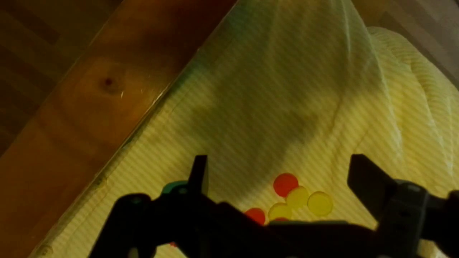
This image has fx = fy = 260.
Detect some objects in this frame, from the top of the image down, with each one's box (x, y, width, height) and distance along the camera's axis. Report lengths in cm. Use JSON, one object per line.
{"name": "red round chip", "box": [273, 173, 26, 25], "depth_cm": 33.1}
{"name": "yellow round chip", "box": [285, 186, 24, 23], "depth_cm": 33.9}
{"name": "yellow round chip", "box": [307, 191, 26, 25], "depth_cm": 34.2}
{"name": "yellow round chip", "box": [268, 203, 24, 17], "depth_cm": 34.0}

